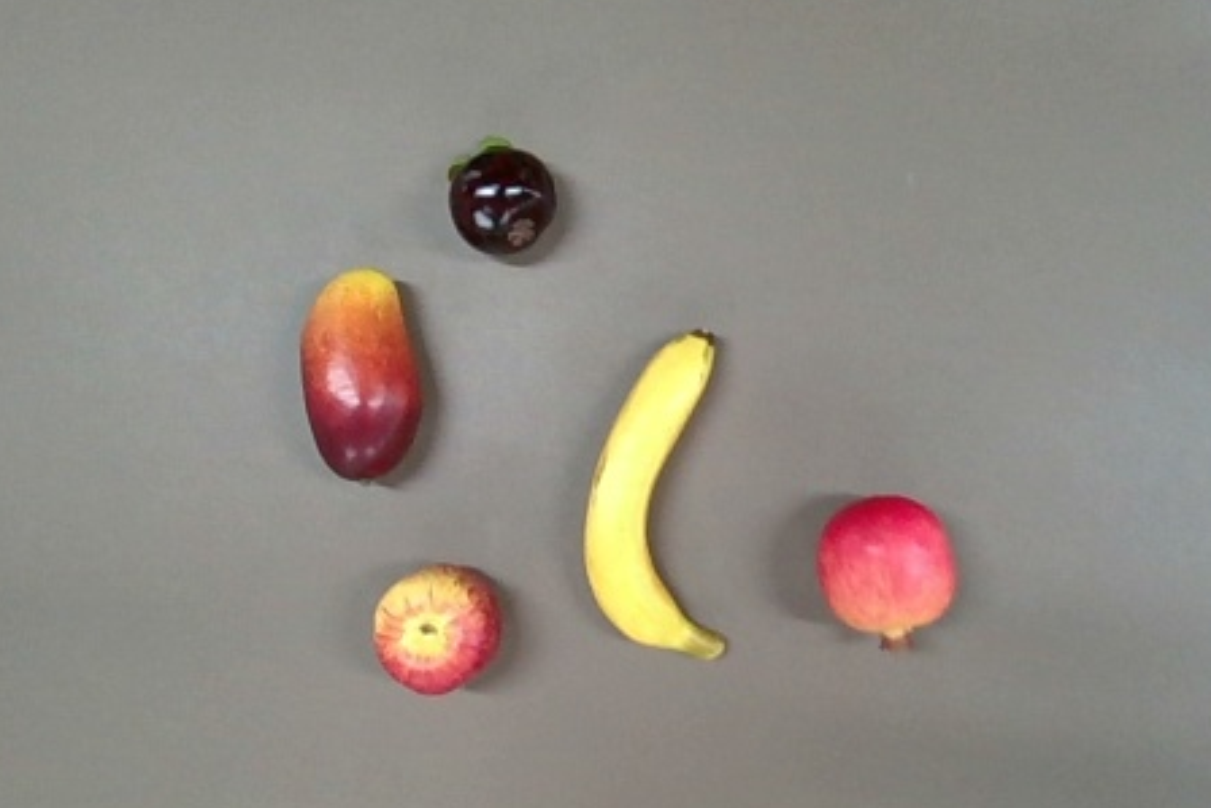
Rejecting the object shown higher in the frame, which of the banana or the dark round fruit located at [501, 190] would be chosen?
the banana
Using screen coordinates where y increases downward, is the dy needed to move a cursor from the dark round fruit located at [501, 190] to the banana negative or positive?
positive
